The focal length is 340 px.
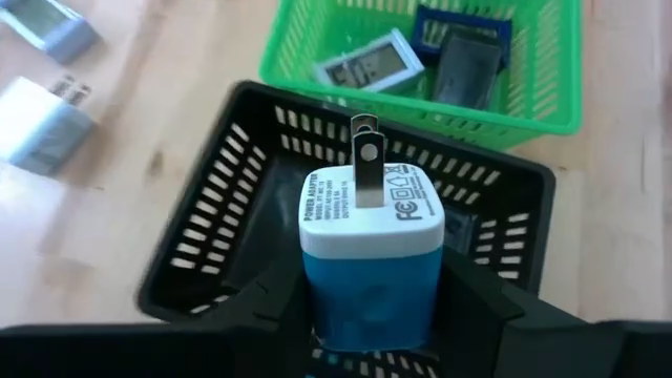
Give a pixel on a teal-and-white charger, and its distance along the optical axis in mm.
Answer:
(370, 257), 70 mm

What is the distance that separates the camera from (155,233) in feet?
0.648

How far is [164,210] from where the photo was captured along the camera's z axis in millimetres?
201

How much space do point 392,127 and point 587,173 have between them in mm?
139

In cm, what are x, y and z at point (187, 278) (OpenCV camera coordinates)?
(-6.8, 3.9, 15.2)

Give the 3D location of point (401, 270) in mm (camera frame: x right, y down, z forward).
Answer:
(13, 16, 72)

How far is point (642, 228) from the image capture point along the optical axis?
196mm

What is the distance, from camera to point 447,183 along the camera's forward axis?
0.174 metres

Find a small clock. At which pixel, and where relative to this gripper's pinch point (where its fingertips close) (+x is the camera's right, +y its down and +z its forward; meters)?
(370, 64), offset (0.009, -0.098, 0.101)

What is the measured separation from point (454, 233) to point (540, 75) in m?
0.099

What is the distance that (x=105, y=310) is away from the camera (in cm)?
18.6

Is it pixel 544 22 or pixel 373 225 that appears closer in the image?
pixel 373 225

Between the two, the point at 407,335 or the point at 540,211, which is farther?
the point at 540,211

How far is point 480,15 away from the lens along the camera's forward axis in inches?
8.70

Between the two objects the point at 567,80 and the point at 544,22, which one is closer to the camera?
the point at 567,80

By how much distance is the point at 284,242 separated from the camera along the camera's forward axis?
19.3 centimetres

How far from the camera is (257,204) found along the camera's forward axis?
0.197 meters

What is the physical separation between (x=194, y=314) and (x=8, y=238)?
0.146 meters

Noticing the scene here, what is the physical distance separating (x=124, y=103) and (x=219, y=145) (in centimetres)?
11.3
